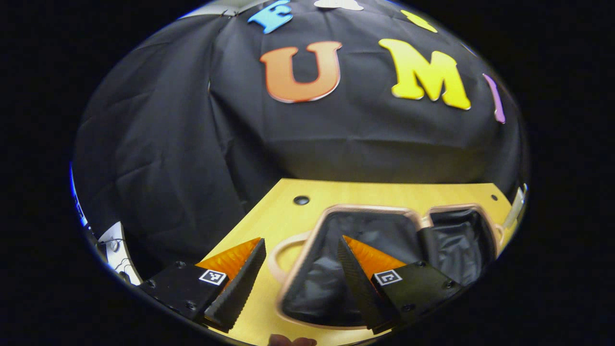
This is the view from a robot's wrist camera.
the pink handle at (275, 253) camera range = 0.24 meters.
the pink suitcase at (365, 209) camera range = 0.29 meters.
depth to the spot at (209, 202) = 0.51 meters.
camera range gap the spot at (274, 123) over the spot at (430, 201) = 0.15 meters.
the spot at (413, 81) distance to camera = 0.30 meters.
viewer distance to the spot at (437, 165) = 0.39 meters.
